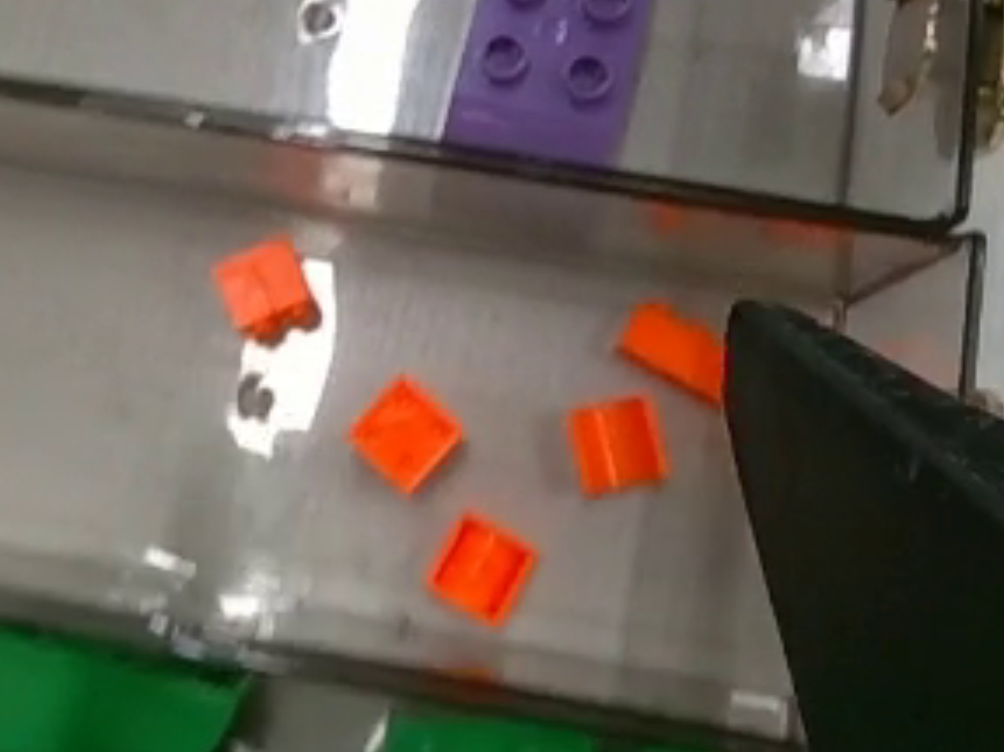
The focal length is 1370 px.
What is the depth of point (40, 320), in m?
0.27
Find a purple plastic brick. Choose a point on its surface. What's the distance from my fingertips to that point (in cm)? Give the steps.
Where the fingertips would meet: at (306, 333), depth ~ 14.9 cm
Purple plastic brick: at (564, 15), depth ~ 26.0 cm
Ahead = object depth - fingertip depth = 26.0 - 14.9 = 11.1 cm
Right of the fingertips ~ 4.5 cm
Down from the fingertips ~ -4.8 cm
Distance = sqrt(ahead**2 + right**2 + down**2) = sqrt(11.1**2 + 4.5**2 + (-4.8)**2) = 12.9 cm
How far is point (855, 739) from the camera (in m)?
0.11
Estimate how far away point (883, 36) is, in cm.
26.2
